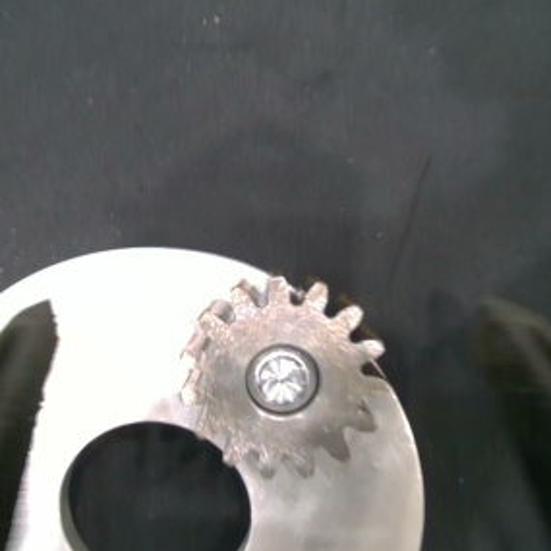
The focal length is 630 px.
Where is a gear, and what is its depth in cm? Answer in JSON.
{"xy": [275, 385], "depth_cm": 12.4}
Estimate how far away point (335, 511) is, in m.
0.161
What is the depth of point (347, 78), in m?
0.148
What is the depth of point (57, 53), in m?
0.152
